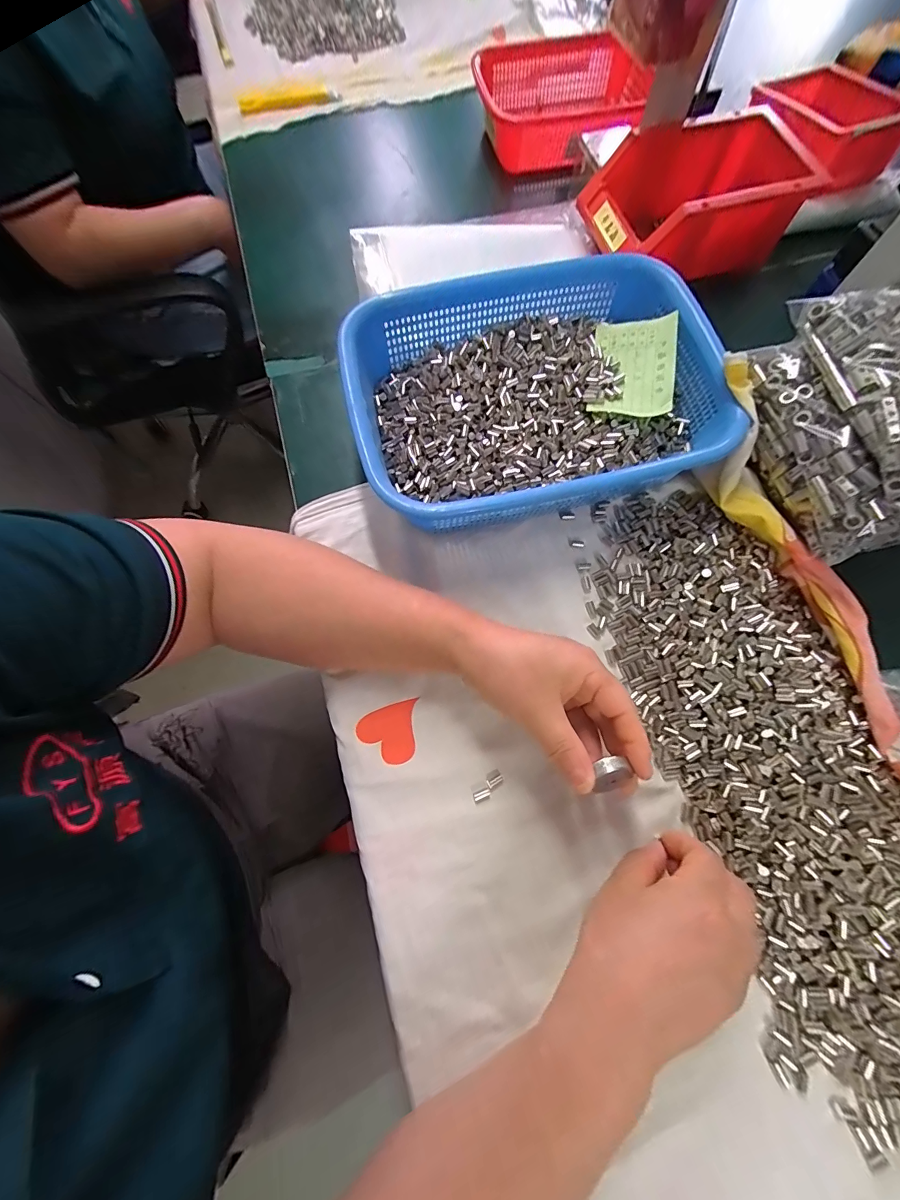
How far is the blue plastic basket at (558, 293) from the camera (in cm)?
34.6
